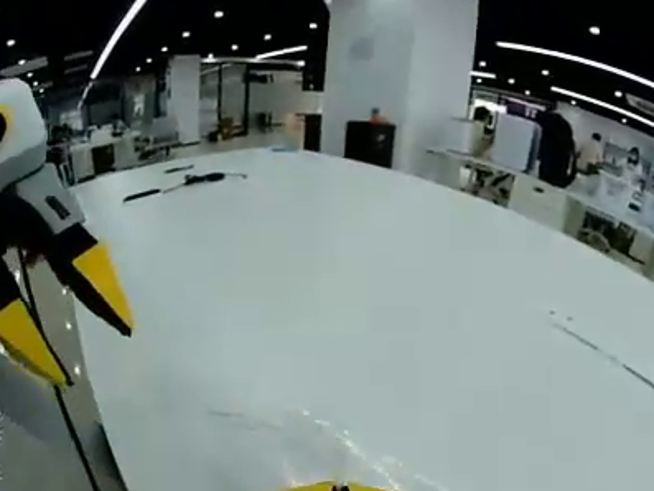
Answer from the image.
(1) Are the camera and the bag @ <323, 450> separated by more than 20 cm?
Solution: Yes
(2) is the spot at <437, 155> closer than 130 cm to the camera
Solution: No
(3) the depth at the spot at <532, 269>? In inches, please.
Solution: Around 24.9 in
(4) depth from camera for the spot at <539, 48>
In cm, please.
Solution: Around 347.8 cm
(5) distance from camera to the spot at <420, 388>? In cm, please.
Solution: Around 32.5 cm
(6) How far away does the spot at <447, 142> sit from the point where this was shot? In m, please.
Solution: Around 2.567 m
